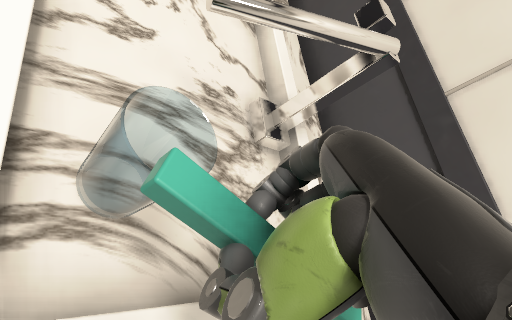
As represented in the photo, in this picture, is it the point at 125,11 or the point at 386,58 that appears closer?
the point at 386,58

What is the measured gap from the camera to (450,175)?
41.2 cm

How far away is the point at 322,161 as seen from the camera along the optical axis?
12.1 centimetres

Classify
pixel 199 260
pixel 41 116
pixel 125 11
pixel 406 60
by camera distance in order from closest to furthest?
1. pixel 41 116
2. pixel 199 260
3. pixel 125 11
4. pixel 406 60

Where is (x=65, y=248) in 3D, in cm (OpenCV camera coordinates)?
(-12.9, 6.0, 21.8)

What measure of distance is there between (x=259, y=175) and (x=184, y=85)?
5.30 inches

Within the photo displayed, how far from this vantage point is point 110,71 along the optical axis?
0.983 ft

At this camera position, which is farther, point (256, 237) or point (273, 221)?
point (273, 221)

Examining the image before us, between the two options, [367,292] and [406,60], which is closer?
[367,292]

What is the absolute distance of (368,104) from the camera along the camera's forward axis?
20.59 inches

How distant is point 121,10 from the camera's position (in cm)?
34.0

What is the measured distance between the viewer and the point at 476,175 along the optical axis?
39.1cm

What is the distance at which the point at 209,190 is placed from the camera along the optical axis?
0.149 meters

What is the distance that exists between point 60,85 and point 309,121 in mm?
362

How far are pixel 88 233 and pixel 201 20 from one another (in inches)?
12.44

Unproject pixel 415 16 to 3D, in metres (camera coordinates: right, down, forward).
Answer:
(0.244, -0.219, 0.492)

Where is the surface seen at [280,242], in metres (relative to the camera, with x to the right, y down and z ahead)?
(0.007, 0.024, 0.093)

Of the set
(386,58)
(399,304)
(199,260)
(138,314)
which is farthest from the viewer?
(386,58)

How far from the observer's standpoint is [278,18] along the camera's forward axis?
10.14 inches

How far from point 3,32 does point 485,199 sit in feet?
1.594

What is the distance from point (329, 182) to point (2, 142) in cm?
18.9

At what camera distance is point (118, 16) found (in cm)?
33.4

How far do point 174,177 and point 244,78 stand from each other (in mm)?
332
